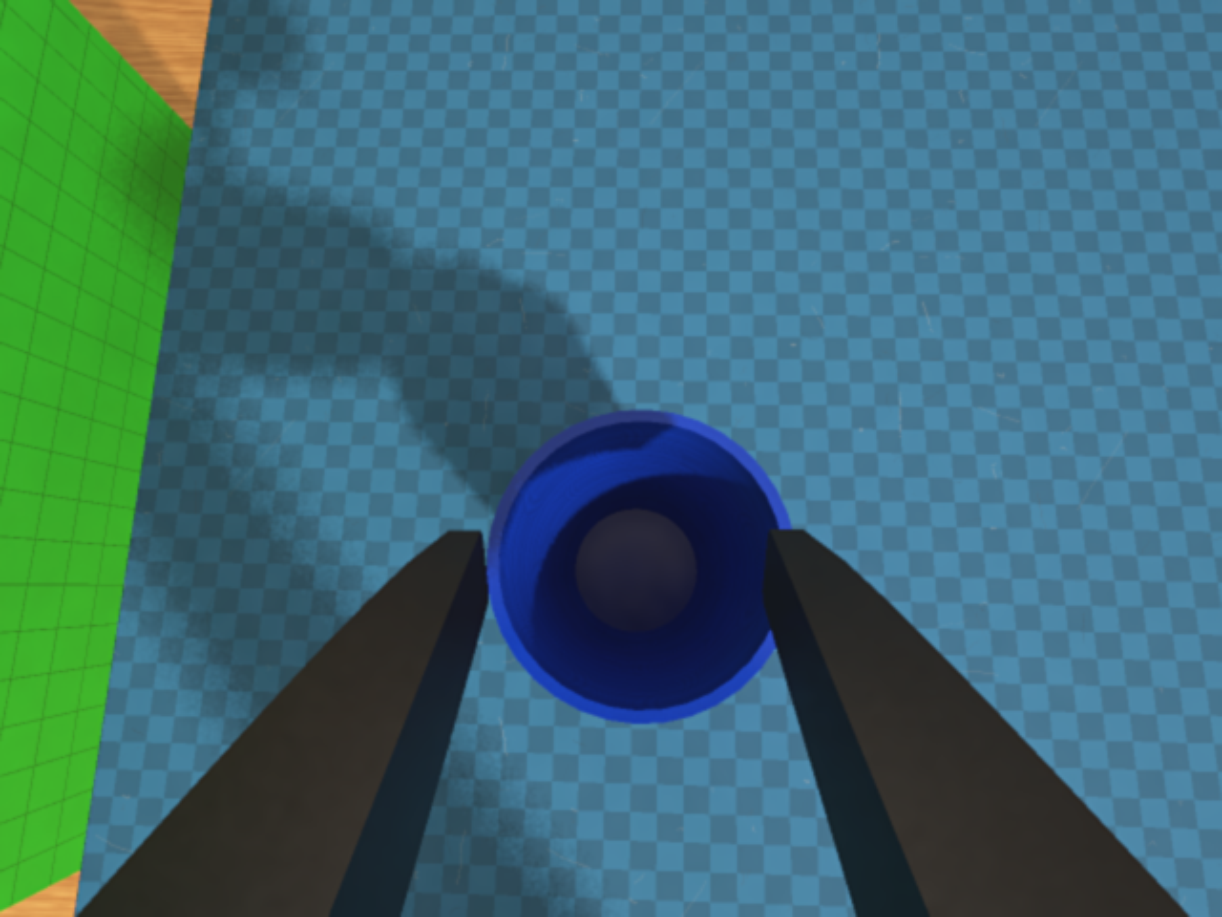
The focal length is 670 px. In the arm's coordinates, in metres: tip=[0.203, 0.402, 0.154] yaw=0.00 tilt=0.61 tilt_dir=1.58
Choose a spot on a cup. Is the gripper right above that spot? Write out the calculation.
Cup: pixel (636, 566)
Going straight down, the gripper lands at: (626, 574)
Offset right in the picture ≈ 0.004 m
Offset up in the picture ≈ 0.003 m
Picture right, in the arm's axes = (cos(yaw), sin(yaw)) = (cos(0.00), sin(0.00)) = (1.000, 0.000)
Picture up, in the arm's axes = (-sin(yaw), cos(yaw)) = (0.000, 1.000)
Move = offset right × picture right + offset up × picture up = 0.004 × (1.000, 0.000) + 0.003 × (0.000, 1.000) = (0.004, 0.003) m
Goal = tip + move = (0.203, 0.402) + (0.004, 0.003) = (0.207, 0.405) m
Length of the move = √(0.004² + 0.003²) = 0.005 m
Lined up (within 0.02 m)? 0.005 < 0.02, so yes
